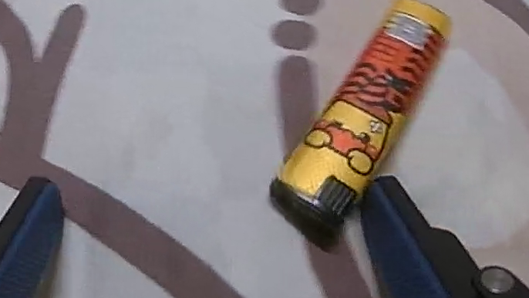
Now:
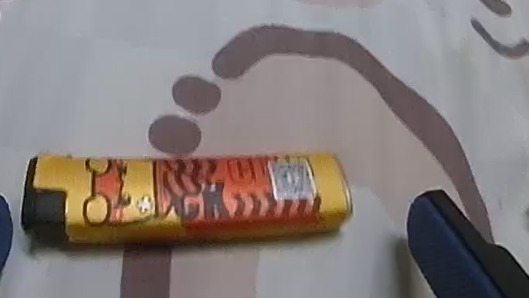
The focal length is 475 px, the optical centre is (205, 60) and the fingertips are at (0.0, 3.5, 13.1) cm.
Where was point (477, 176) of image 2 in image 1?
out of view
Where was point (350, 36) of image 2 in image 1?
out of view
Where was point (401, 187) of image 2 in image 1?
[485, 43]
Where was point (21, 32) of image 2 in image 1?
out of view
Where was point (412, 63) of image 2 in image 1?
out of view
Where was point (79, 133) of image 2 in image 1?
[210, 51]
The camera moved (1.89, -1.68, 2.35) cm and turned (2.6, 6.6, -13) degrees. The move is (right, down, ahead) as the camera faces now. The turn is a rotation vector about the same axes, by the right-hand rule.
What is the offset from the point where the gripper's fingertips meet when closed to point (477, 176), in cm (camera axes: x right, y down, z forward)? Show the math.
In image 1: out of view, so can't triangulate
Depth by eye ≈ 13.2 cm
Right of the camera ≈ 8.8 cm
Down from the camera ≈ 3.7 cm
From the fingertips = (right, down, depth) − fingertips = (8.8, 3.7, 13.2) − (0.0, 3.5, 13.1) = (8.8, 0.2, 0.1) cm
If I closed now, would that point be between the fingertips? no
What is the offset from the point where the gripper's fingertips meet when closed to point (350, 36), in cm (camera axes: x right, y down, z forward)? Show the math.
In image 1: out of view, so can't triangulate
Depth by eye ≈ 15.9 cm
Right of the camera = (x − centre x) × depth ÷ focal length = (350 − 205) × 15.9 ÷ 475 = 4.9 cm
Down from the camera = (y − centre y) × depth ÷ focal length = (36 − 60) × 15.9 ÷ 475 = -0.8 cm
From the fingertips = (right, down, depth) − fingertips = (4.9, -0.8, 15.9) − (0.0, 3.5, 13.1) = (4.9, -4.3, 2.8) cm
If I closed now, would that point be between the fingertips? no
